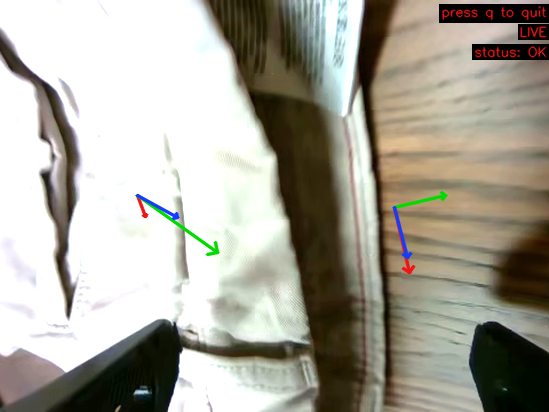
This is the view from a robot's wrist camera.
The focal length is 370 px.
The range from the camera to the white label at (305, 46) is 10.2 cm.
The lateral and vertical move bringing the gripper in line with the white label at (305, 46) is 0.5 cm to the left and 6.8 cm up.
